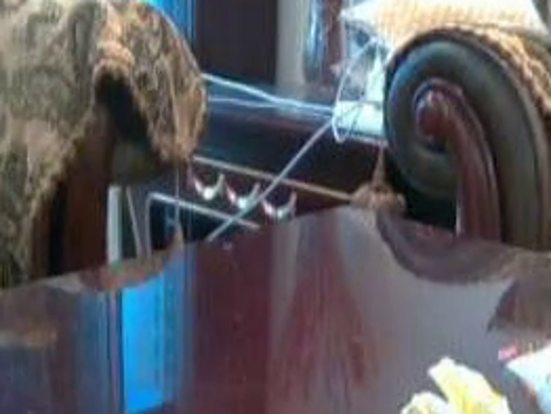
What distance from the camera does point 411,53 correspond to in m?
1.17

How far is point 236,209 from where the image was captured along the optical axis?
5.100ft

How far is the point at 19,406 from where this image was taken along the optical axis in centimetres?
30.8

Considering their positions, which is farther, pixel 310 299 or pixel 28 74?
pixel 28 74

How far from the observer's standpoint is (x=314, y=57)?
7.079ft

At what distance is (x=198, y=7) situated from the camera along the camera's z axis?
2.27 metres

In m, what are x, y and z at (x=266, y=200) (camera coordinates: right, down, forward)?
(-0.018, -0.006, 1.495)

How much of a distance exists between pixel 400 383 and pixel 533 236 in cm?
76.8

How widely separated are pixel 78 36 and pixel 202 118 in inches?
8.88

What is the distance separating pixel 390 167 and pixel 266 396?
94.0cm

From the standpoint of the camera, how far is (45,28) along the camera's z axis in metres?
0.95

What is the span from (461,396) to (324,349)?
0.364 ft

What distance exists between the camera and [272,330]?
404 millimetres

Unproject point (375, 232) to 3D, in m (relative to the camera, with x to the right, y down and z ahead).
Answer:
(0.098, 0.019, 0.670)

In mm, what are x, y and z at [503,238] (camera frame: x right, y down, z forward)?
(363, 37, 1067)

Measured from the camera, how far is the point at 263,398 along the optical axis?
32.6 centimetres

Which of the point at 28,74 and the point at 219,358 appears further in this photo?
the point at 28,74

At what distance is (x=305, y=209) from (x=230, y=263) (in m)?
0.90

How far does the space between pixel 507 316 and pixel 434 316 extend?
5.4 cm

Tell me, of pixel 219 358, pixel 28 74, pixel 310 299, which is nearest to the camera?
pixel 219 358

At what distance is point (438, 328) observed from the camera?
0.42m

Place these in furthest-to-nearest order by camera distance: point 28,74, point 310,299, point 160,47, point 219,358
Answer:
point 160,47, point 28,74, point 310,299, point 219,358

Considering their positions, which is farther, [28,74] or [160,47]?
[160,47]
